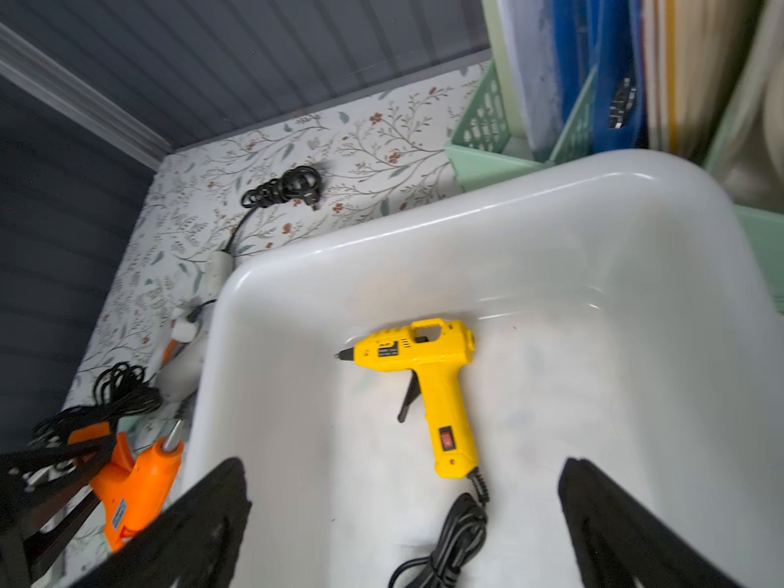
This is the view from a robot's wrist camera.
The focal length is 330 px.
In image terms, is the yellow glue gun at <427, 367> left of the end effector? No.
If the end effector travels 8 cm straight along where it's pointed, does it stop short of the yellow glue gun at <427, 367>? Yes.
